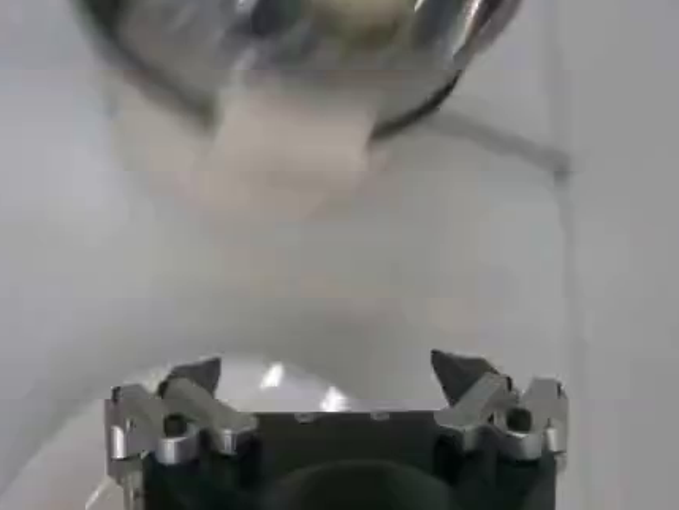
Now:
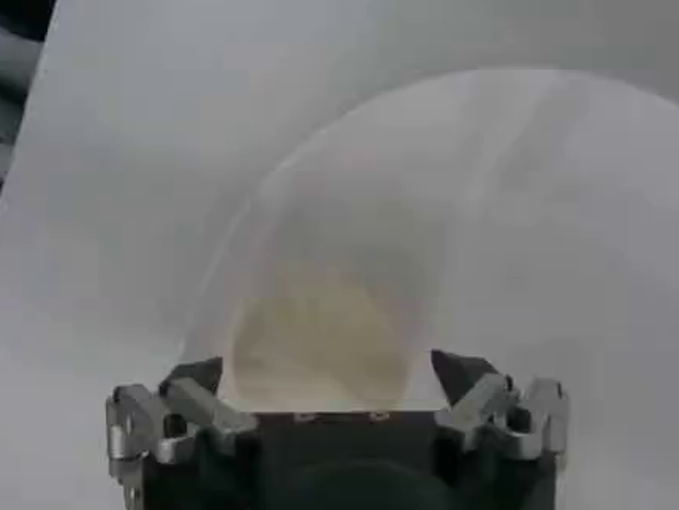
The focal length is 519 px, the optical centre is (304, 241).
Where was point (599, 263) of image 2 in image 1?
hidden
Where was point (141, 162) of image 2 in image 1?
out of view
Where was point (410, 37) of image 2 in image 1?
[135, 337]
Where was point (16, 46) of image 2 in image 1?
out of view
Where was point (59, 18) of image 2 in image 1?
out of view
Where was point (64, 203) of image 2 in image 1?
out of view
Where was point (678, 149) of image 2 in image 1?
[297, 401]
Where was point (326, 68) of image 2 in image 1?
[76, 364]
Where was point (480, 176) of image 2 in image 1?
hidden
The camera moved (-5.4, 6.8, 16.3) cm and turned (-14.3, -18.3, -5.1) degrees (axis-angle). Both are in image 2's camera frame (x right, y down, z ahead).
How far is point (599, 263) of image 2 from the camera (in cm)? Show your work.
Match in image 1: hidden, so can't triangulate
Estimated depth ≈ 24.2 cm
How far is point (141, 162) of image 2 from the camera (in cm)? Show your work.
Match in image 1: out of view, so can't triangulate
Estimated depth ≈ 26.8 cm
